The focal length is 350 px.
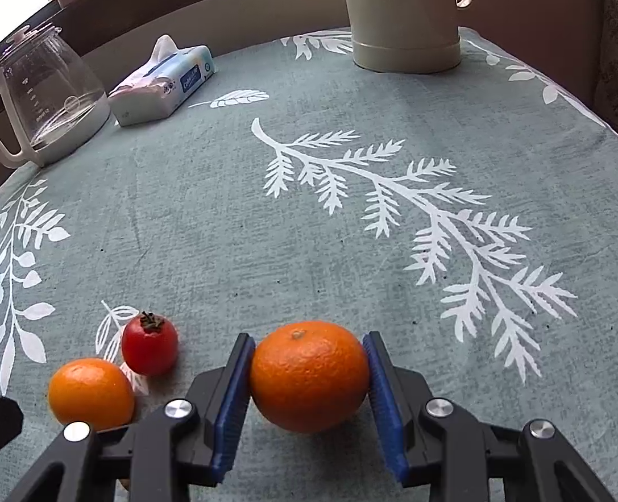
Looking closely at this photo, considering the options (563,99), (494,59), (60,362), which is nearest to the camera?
(60,362)

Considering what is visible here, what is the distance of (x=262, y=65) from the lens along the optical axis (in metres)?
0.406

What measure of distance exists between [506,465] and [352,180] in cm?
17.9

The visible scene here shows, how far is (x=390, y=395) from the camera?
3.34 inches

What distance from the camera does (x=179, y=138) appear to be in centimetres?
29.8

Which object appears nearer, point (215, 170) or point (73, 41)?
point (215, 170)

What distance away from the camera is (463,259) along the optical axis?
15.6 centimetres

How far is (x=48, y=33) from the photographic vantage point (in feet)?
1.011

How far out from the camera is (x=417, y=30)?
28.7cm

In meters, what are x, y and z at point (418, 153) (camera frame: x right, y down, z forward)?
(0.072, -0.064, 0.215)

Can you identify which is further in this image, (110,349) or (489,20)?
(489,20)

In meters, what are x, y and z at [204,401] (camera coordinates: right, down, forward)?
(-0.027, 0.040, 0.083)

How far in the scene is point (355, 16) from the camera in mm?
312

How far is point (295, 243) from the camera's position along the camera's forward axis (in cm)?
18.8

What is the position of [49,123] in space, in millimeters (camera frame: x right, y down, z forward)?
(-379, -187, 382)

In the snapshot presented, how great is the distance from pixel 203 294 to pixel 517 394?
0.509 feet

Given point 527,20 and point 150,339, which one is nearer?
point 150,339

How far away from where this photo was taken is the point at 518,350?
121 mm

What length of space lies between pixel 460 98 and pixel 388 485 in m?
0.282

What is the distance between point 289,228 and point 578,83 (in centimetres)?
85.7

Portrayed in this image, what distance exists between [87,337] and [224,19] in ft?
1.860

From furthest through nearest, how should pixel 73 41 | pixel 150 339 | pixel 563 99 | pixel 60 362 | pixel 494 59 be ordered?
pixel 73 41
pixel 494 59
pixel 563 99
pixel 60 362
pixel 150 339

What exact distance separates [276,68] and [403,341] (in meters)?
0.372
